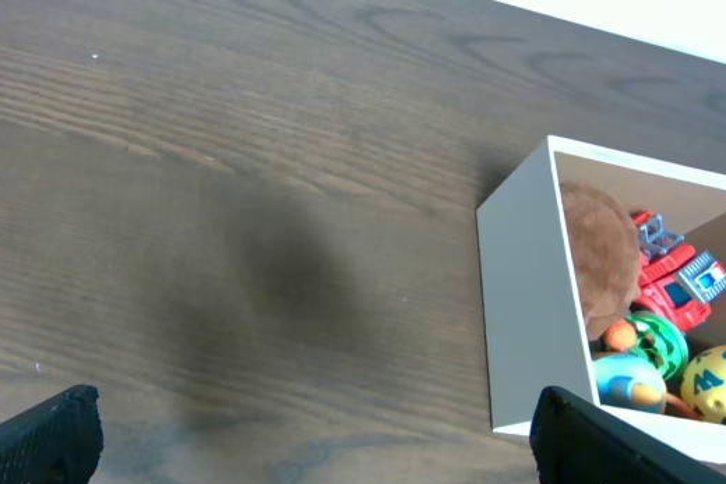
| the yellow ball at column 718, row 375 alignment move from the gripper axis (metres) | right: 0.26 and down: 0.12 |
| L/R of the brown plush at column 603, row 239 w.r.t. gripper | right |
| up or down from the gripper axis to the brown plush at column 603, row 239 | down |
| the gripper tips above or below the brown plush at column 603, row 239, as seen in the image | below |
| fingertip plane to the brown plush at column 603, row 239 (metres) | 0.21 |
